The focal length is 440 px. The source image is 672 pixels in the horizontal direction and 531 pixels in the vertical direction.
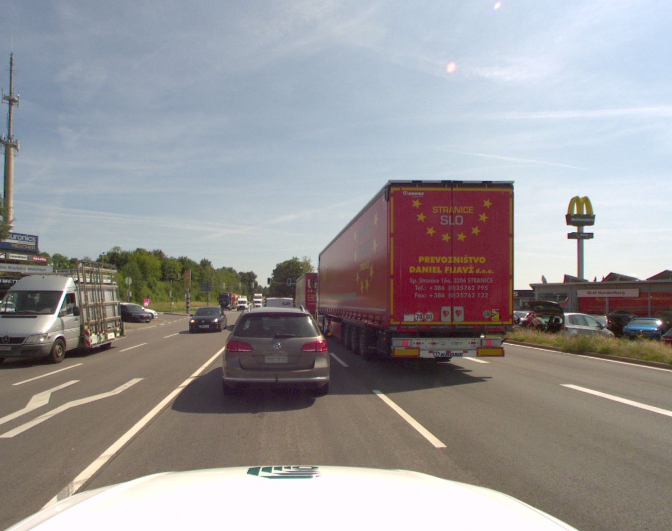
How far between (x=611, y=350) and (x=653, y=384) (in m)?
4.58

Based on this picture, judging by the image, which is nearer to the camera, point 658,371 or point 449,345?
point 449,345

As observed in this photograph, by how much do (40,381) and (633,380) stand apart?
11.9m

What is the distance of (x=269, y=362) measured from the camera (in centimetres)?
636

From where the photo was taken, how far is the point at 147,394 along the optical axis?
271 inches

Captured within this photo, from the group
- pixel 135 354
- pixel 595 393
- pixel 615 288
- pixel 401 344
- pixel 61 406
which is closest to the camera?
pixel 61 406

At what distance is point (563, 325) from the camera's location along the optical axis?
60.6 ft

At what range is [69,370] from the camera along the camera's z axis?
31.7 ft

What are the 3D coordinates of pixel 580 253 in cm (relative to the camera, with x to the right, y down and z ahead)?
(2552, -103, 5102)

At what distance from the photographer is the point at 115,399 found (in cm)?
653

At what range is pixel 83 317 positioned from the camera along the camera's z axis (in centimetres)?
1268

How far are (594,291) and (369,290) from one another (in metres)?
29.8

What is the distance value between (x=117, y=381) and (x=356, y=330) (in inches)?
261

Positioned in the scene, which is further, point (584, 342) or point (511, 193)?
point (584, 342)

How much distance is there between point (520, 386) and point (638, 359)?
535 cm

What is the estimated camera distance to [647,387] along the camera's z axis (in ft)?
27.6

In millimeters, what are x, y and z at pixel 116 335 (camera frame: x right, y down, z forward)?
(-8105, 2536, 14885)

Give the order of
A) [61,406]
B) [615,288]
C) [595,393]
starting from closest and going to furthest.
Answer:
[61,406], [595,393], [615,288]

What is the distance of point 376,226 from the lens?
979 cm

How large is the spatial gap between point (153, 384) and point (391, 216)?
5.71 meters

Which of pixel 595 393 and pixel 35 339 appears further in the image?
pixel 35 339

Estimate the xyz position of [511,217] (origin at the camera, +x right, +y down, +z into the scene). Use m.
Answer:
(3.44, -0.92, 9.52)

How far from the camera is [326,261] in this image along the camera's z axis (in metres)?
19.6
